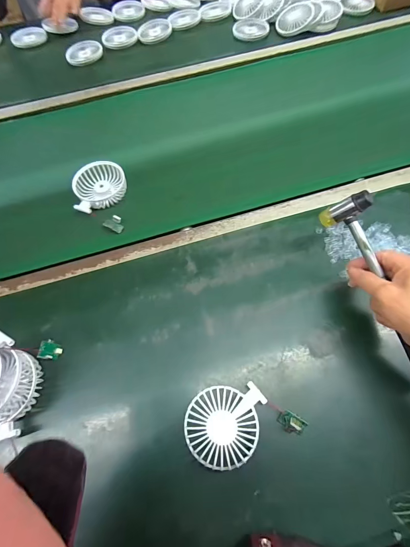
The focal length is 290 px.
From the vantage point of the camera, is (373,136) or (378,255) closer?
(378,255)

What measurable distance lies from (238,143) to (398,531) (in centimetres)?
80.0

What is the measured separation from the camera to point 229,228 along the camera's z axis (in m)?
0.473

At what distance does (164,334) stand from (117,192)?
0.875 feet

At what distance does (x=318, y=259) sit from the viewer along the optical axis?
439 millimetres

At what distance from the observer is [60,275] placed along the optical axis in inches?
17.53

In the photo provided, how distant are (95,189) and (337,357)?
46.5 cm

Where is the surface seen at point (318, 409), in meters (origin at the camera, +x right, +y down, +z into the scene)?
(0.139, 0.167, 0.358)

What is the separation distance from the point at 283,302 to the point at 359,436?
0.180m

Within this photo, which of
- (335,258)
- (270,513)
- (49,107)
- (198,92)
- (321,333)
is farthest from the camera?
(198,92)

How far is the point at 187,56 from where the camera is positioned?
69.2 centimetres

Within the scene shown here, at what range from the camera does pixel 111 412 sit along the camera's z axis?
1.198ft

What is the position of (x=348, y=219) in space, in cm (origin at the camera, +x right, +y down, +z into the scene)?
(17.8, -6.7, 35.6)

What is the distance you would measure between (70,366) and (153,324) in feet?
0.400

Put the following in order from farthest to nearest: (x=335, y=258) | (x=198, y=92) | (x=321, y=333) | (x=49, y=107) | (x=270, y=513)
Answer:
(x=198, y=92)
(x=49, y=107)
(x=335, y=258)
(x=321, y=333)
(x=270, y=513)

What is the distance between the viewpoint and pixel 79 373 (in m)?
0.385

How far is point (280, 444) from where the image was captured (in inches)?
13.67

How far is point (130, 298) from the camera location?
1.387 feet

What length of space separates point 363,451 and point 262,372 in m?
0.139

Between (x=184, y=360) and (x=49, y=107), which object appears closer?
(x=184, y=360)

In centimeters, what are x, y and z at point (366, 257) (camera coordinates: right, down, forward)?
(19.8, -2.0, 35.3)

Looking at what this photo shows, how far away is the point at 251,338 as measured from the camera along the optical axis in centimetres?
39.6

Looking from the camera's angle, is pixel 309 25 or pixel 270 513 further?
pixel 309 25
